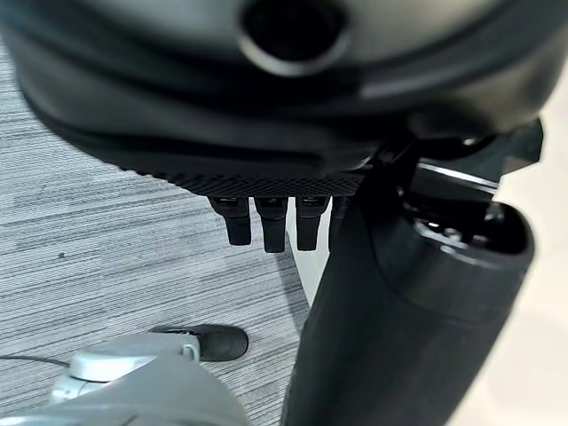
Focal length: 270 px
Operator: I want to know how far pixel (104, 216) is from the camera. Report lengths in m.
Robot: 0.598 m from the camera.
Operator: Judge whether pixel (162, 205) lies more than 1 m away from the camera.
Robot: No.
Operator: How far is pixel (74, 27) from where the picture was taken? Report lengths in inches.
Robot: It's roughly 1.7 in from the lens.
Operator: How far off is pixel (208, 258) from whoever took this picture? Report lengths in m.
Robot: Estimated at 0.616 m.
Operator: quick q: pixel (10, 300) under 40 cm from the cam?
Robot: No.
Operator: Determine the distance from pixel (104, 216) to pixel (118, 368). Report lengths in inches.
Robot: Approximately 17.0 in.
